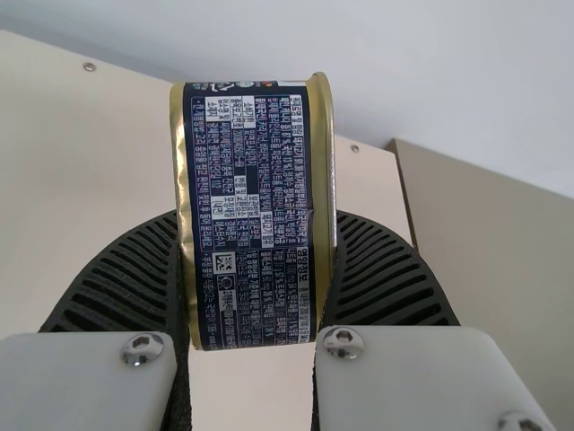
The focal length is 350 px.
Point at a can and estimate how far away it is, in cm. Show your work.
Position in the image: (254, 148)
Endpoints: (249, 81), (267, 345)
Size in pixels = √((267 − 249)² + (345 − 81)²) = 265 px
True size ≈ 7.7 cm
Depth = focal length × true size ÷ size in pixels = 350 × 7.7 ÷ 265 = 10.2 cm
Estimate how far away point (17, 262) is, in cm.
30.7
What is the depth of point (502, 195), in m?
0.718
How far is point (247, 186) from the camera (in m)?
0.099
